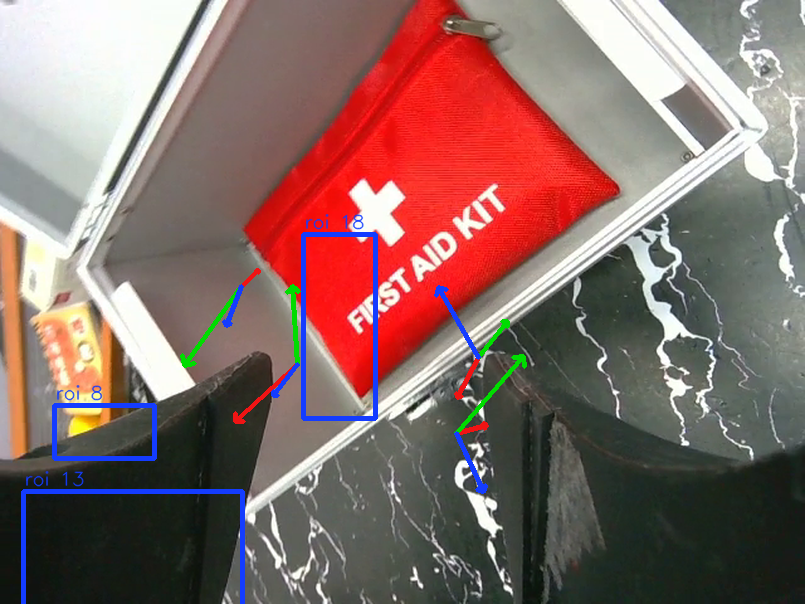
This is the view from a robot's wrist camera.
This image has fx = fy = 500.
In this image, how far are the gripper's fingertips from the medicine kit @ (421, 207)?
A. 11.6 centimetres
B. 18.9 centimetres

A

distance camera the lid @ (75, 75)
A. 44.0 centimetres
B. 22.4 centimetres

B

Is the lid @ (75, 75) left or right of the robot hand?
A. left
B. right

A

